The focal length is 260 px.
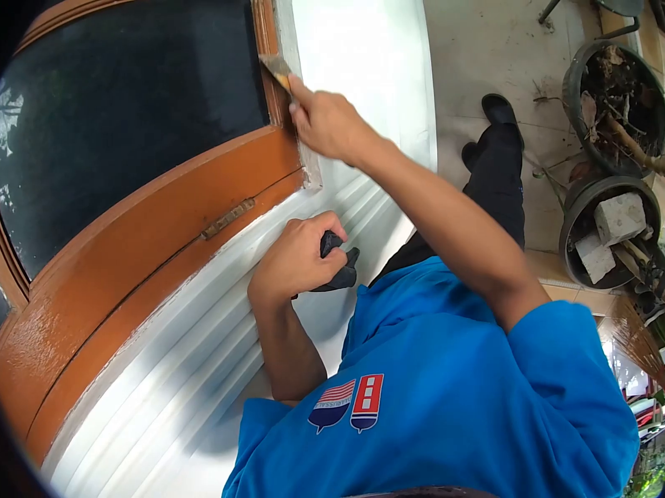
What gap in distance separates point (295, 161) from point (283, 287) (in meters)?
0.202

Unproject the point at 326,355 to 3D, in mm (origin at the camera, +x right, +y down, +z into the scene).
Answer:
(-17, 225, 507)

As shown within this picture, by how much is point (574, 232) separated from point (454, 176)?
608 millimetres

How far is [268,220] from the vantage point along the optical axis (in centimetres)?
33.1

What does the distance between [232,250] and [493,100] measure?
3.012ft

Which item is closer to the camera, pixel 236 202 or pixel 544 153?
pixel 236 202

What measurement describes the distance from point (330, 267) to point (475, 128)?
91.7 centimetres

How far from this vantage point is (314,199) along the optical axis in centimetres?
38.3

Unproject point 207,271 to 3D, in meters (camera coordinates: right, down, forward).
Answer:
(-0.140, 0.026, 0.260)

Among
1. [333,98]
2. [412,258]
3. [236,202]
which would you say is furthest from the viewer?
[412,258]

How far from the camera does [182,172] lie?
0.227 metres

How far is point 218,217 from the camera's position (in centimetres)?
27.5

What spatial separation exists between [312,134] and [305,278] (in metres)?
0.155

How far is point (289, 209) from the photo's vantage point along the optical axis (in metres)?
0.352

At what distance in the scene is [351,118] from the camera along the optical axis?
0.828 feet

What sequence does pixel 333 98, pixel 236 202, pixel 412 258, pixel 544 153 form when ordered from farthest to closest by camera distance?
1. pixel 544 153
2. pixel 412 258
3. pixel 236 202
4. pixel 333 98

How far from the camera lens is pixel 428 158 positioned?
26.97 inches

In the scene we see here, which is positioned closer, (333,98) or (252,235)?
(333,98)

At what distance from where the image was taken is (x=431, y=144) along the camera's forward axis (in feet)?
2.227

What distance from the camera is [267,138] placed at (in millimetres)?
313

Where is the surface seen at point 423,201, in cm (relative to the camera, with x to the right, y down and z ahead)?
(9.3, -4.9, 24.8)

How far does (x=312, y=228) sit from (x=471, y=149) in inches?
32.89
